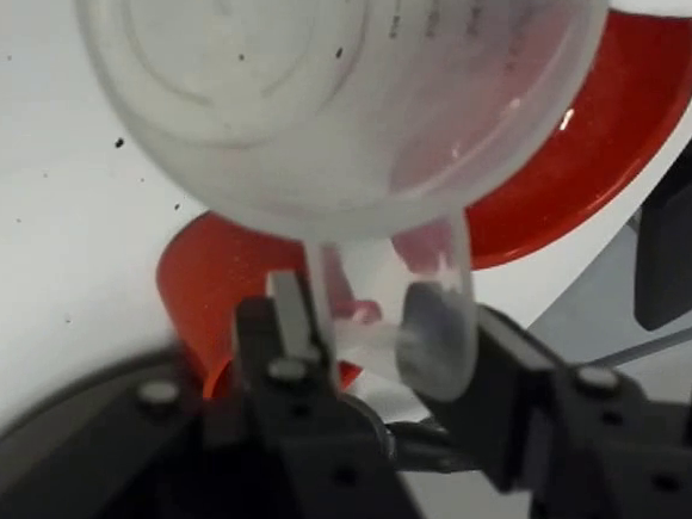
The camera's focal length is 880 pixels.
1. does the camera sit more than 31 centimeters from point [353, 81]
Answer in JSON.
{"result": false}
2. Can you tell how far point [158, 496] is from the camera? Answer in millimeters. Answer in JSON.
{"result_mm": 113}
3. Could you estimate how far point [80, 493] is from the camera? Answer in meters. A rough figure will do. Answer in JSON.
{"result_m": 0.10}
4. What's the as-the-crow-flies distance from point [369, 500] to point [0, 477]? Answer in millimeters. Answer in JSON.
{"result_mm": 422}
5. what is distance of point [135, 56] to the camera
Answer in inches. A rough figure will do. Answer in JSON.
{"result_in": 8}
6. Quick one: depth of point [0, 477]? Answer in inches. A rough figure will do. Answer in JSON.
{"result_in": 18}
